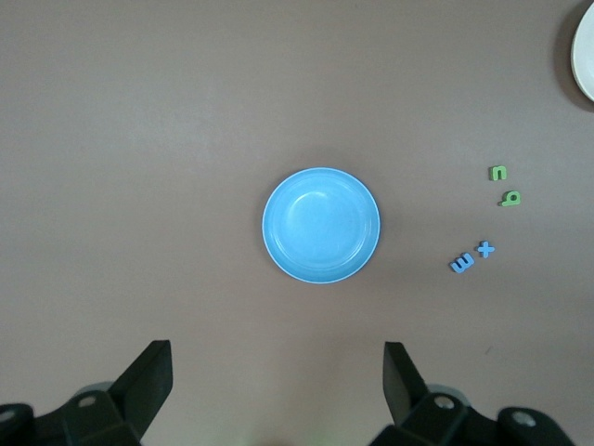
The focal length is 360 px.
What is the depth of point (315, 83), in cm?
59.9
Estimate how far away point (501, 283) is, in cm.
65.5
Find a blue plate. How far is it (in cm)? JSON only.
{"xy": [320, 222], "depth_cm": 63.1}
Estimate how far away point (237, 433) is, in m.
0.701
